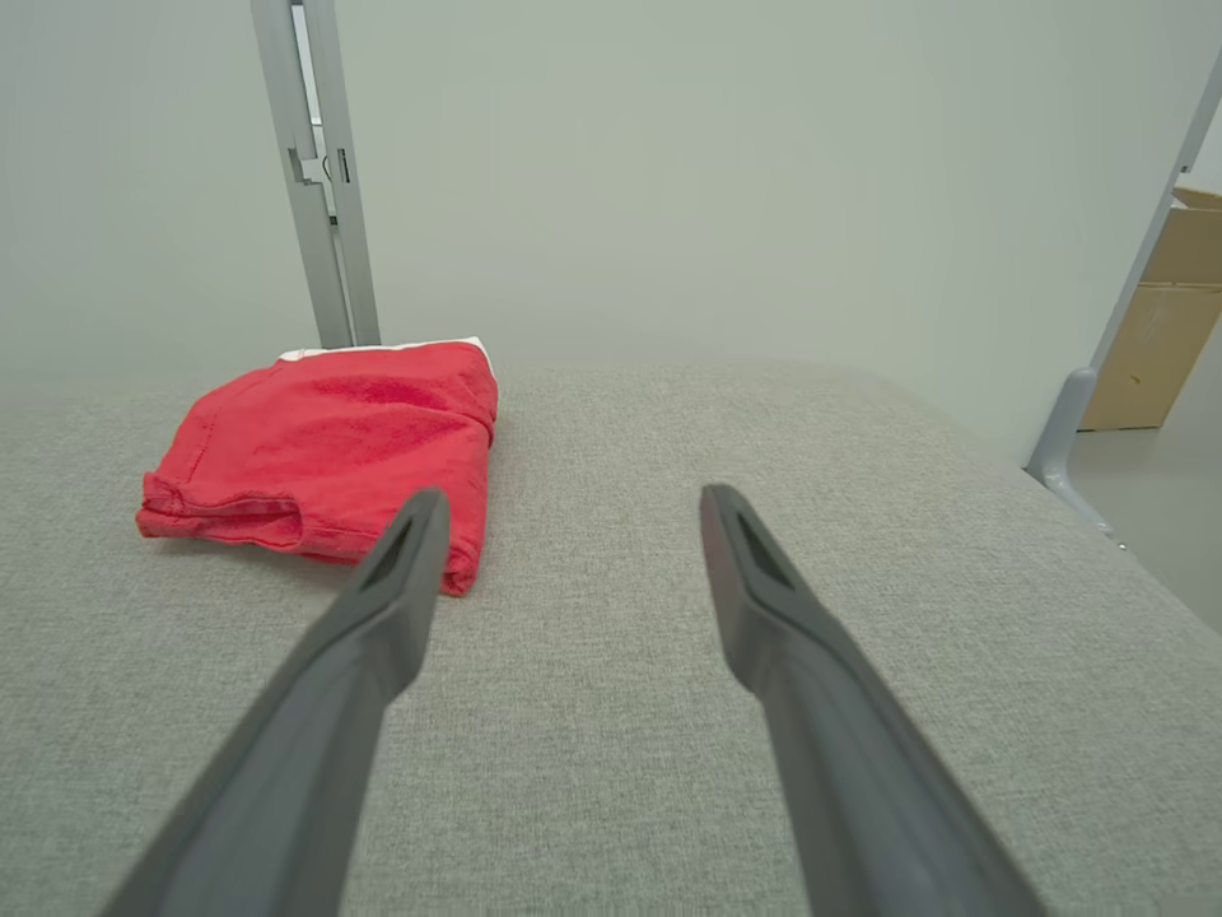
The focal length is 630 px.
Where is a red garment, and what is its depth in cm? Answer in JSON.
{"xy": [344, 428], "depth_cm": 30.7}
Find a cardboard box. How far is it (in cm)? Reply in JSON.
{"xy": [1216, 237], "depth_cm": 104.3}
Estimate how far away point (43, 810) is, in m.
0.196
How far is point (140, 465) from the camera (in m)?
0.355
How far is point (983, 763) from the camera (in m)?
0.218
